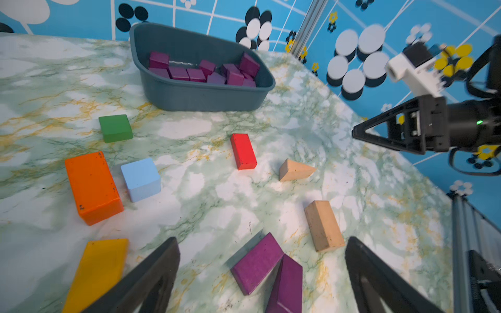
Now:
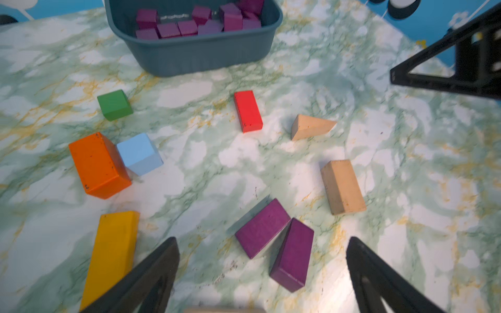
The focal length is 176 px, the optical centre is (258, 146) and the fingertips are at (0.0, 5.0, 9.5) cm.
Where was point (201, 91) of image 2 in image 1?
[201, 128]
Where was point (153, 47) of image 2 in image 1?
[168, 84]
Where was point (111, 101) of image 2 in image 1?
[113, 124]
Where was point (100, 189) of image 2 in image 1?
[96, 211]
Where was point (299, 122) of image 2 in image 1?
[288, 165]
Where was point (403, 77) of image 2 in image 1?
[362, 132]
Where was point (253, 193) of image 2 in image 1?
[247, 228]
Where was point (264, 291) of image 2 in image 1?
out of view
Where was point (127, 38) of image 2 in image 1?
[150, 73]
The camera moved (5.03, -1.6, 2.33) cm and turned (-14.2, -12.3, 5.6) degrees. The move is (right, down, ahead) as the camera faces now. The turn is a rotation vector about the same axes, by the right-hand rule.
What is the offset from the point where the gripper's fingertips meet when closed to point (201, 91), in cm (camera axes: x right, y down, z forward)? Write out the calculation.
In image 1: (201, 128)
Lens distortion: small
With the camera's turn undone = (201, 128) rotated by (14.2, 12.3, -5.6) degrees = (235, 88)
Shift in x = 235 - 201 = 34 px
Pixels from centre = 235 - 258 = -23 px
Depth = (focal length * move right - pixels from centre * move ahead) / shift = (176 * 5.03 - (-23) * 2.33) / 34 = (885.28 - (-53.59)) / 34 = 938.87 / 34 = 27.6 cm
Right of the camera ~ -9.1 cm
Down from the camera ~ -8.2 cm
Offset = (right, down, depth) - fingertips = (-9.1, -8.2, 27.6) - (0.0, 5.0, 9.5) = (-9.1, -13.2, 18.1) cm
Between the fingers? no
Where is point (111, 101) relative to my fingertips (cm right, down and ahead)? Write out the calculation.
In image 1: (113, 124)
Lens distortion: small
With the camera's turn undone = (113, 124) rotated by (14.2, 12.3, -5.6) degrees = (159, 95)
Shift in x = 159 - 111 = 48 px
Pixels from centre = 159 - 258 = -99 px
Depth = (focal length * move right - pixels from centre * move ahead) / shift = (176 * 5.03 - (-99) * 2.33) / 48 = (885.28 - (-230.67)) / 48 = 1115.95 / 48 = 23.2 cm
Right of the camera ~ -19.6 cm
Down from the camera ~ -5.6 cm
Offset = (right, down, depth) - fingertips = (-19.6, -5.6, 23.2) - (0.0, 5.0, 9.5) = (-19.6, -10.6, 13.7) cm
Between the fingers? no
